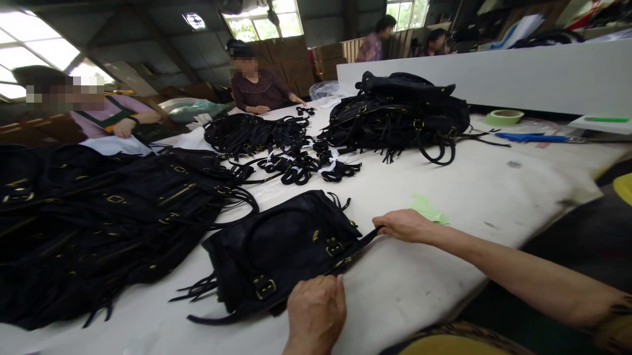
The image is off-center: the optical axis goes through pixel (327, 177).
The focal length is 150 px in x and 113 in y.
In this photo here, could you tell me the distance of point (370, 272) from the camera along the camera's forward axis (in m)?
0.324

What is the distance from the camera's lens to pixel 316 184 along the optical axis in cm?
56.2

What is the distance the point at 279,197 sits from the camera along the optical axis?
54.8 cm

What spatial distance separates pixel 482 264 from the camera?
0.236m

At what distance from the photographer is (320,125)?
40.56 inches

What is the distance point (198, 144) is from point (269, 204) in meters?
0.757

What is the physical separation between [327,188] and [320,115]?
37.33 inches

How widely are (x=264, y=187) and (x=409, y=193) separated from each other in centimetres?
50.6

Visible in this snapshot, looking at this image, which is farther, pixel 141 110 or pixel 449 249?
pixel 141 110

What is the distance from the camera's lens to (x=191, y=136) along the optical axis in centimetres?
104.6

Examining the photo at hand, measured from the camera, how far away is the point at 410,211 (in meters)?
0.332

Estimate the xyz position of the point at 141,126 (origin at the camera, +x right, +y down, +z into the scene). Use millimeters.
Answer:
(-1372, -500, 1143)

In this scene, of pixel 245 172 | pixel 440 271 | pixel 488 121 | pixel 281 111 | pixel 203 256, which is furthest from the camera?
pixel 281 111

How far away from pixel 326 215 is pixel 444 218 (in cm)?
29.9

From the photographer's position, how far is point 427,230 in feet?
0.914

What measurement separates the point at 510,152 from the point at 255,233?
2.896ft

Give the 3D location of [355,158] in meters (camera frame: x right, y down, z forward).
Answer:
(0.121, -0.108, 0.655)

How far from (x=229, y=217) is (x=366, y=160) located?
562mm

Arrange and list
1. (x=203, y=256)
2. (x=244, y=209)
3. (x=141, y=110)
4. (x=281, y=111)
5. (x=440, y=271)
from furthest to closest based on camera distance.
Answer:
(x=281, y=111)
(x=141, y=110)
(x=244, y=209)
(x=203, y=256)
(x=440, y=271)

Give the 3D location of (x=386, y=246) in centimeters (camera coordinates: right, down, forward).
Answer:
(13.7, 21.2, 35.8)

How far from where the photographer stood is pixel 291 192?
0.559m

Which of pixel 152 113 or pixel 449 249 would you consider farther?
pixel 152 113
